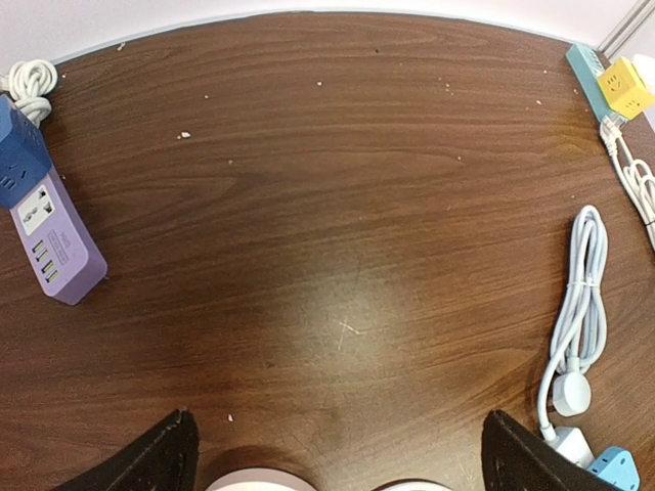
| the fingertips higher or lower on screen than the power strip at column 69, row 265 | lower |
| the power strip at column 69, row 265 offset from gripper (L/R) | left: 19.6 centimeters |
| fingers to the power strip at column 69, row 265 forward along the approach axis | 11.3 centimeters |
